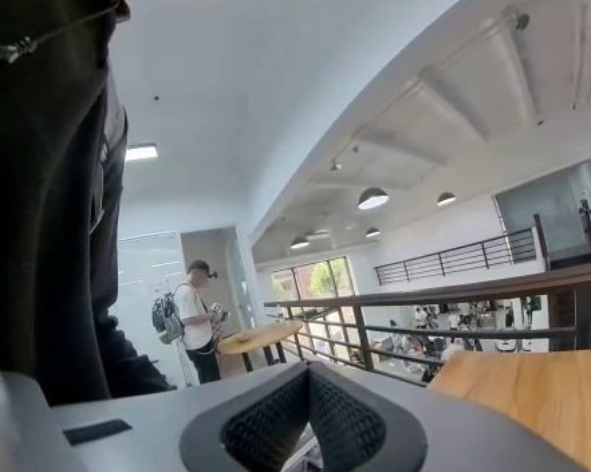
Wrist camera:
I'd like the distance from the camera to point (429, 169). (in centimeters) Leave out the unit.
523.7
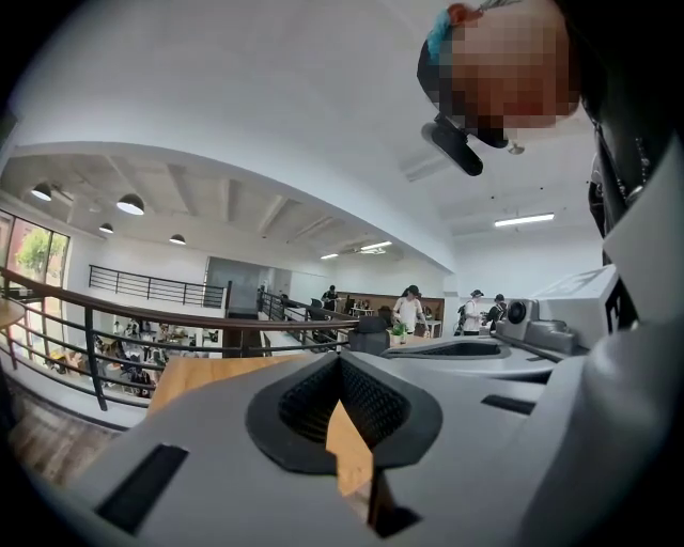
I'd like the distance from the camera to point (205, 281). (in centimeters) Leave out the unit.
502.3
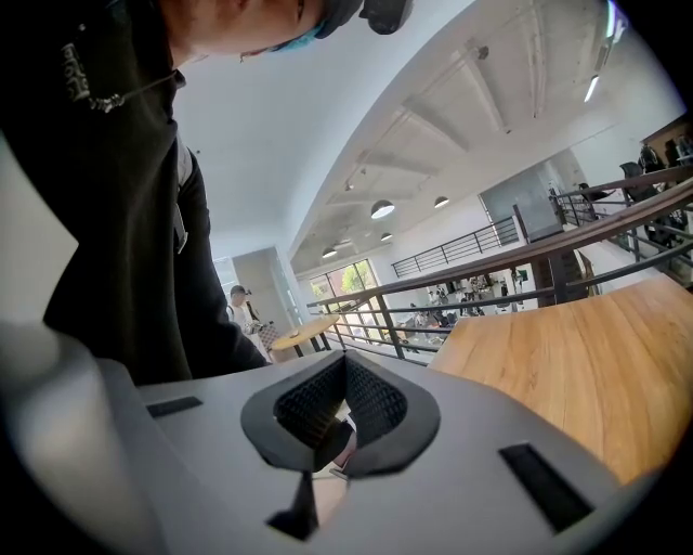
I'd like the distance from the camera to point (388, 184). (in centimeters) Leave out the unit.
477.9
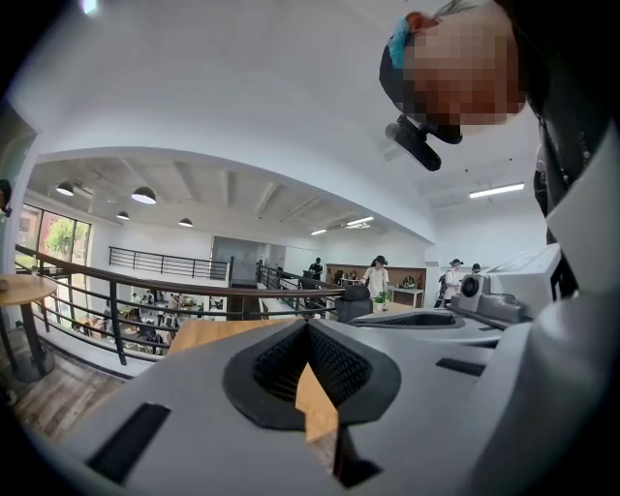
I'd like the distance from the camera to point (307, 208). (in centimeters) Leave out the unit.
546.8
